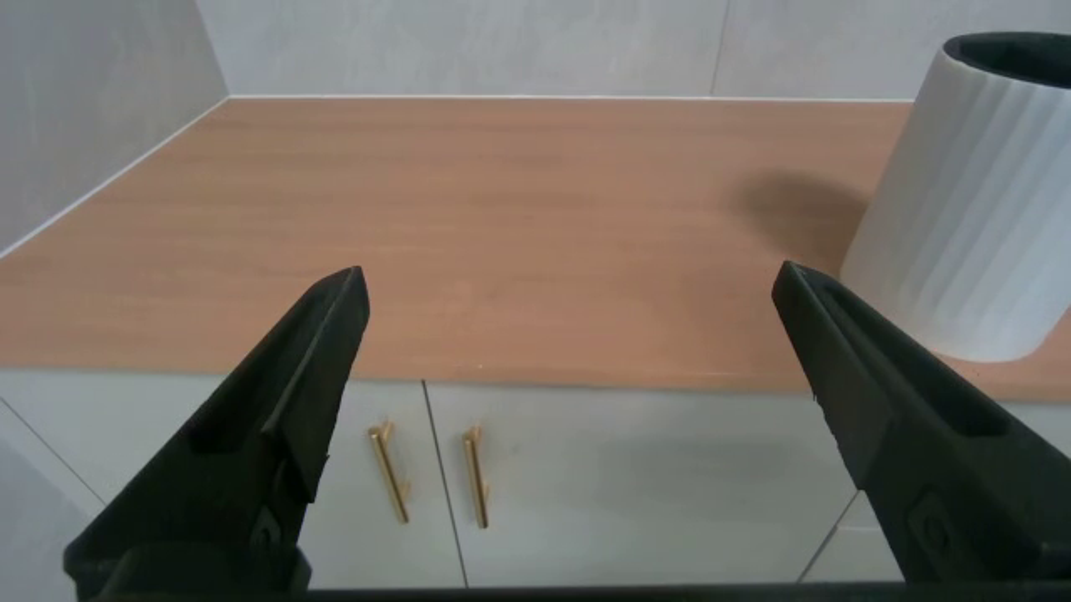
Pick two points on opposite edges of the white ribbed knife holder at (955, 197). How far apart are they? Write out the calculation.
Physical span ≈ 23.9 cm
Edge pixels: (955, 39), (955, 355)
Apparent span = 355 − 39 = 316 px
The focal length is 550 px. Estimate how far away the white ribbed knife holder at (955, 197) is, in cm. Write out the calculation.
Distance from the camera = focal length × physical span ÷ apparent span = 550 × 23.9 ÷ 316 = 41.6 cm
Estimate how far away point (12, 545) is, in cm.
57.0
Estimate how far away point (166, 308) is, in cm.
48.6
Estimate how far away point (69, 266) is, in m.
0.539
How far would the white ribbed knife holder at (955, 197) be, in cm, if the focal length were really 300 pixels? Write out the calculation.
Distance from the camera = focal length × physical span ÷ apparent span = 300 × 23.9 ÷ 316 = 22.7 cm
